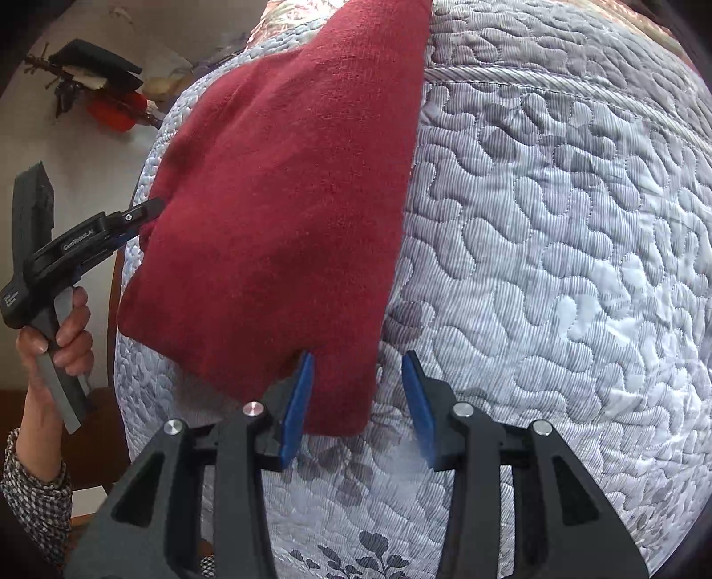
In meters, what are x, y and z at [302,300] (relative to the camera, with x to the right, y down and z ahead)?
(-0.029, 0.004, 0.143)

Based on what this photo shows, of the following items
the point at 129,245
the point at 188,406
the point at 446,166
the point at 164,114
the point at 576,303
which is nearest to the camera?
the point at 576,303

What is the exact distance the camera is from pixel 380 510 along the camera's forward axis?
167 mm

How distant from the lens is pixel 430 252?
0.177 m

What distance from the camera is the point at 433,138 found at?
174mm

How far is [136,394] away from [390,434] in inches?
12.38

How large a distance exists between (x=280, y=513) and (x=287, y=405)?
0.751ft

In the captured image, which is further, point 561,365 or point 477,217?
point 477,217

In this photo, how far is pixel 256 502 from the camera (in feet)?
0.147

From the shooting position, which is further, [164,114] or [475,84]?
[164,114]

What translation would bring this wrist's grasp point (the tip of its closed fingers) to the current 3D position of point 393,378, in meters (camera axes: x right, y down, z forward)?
(0.023, 0.021, 0.048)

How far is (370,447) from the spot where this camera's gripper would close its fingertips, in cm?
9.1

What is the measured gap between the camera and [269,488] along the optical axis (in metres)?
0.209

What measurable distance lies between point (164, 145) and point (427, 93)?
373 mm

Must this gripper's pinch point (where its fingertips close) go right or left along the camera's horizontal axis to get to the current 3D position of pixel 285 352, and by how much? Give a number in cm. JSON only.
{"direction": "left", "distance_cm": 4.0}

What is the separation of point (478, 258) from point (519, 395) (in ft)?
0.297

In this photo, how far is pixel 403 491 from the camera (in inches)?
6.40

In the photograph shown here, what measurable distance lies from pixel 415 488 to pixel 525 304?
0.149 metres

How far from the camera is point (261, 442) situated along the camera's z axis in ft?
0.219

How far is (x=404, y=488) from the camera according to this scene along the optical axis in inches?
6.40

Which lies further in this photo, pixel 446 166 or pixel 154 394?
pixel 154 394

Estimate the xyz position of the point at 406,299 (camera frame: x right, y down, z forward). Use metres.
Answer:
(0.033, 0.005, 0.180)

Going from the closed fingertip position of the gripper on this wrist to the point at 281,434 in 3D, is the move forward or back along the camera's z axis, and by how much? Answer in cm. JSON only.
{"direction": "back", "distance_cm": 5.8}

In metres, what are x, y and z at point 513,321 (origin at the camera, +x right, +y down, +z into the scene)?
(0.096, 0.018, 0.148)

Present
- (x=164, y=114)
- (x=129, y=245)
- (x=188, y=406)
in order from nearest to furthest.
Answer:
(x=188, y=406) < (x=129, y=245) < (x=164, y=114)

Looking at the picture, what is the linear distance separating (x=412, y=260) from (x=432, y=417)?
0.402 feet

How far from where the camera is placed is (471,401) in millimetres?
152
